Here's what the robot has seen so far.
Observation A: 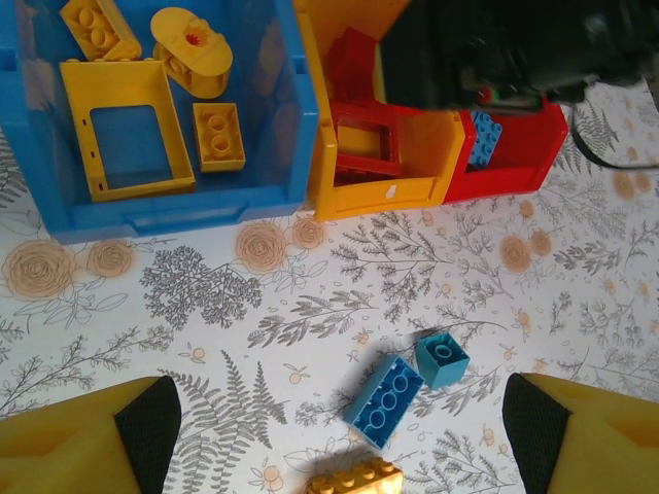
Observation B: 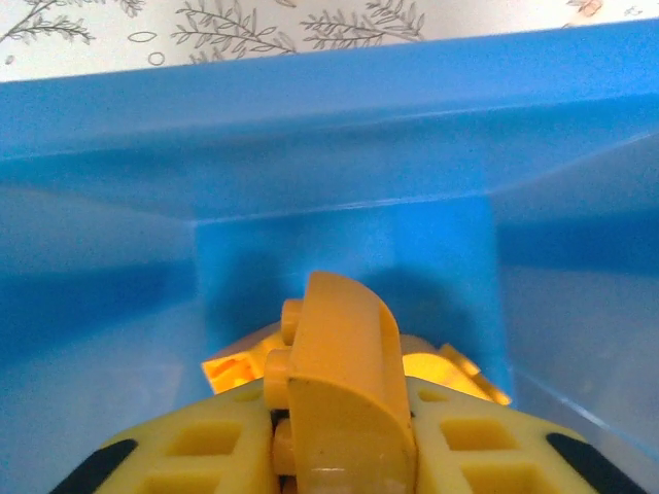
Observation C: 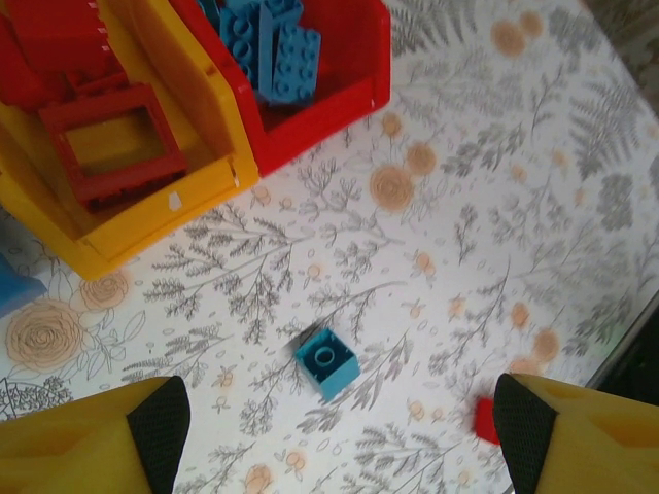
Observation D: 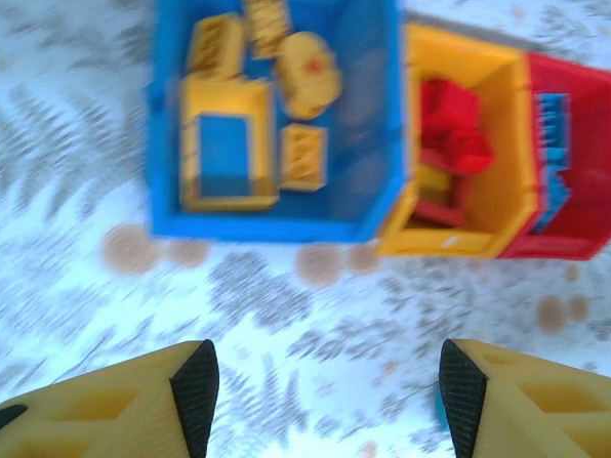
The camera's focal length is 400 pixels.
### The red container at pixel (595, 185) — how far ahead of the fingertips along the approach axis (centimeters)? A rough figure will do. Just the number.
29

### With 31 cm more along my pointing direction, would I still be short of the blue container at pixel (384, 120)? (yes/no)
No

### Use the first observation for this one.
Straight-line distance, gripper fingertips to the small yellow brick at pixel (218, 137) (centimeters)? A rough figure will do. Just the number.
25

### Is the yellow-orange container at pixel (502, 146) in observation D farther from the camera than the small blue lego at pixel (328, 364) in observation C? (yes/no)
Yes

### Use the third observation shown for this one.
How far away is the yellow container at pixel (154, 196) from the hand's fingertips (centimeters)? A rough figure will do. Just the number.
18

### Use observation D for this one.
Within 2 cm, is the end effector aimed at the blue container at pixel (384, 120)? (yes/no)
No

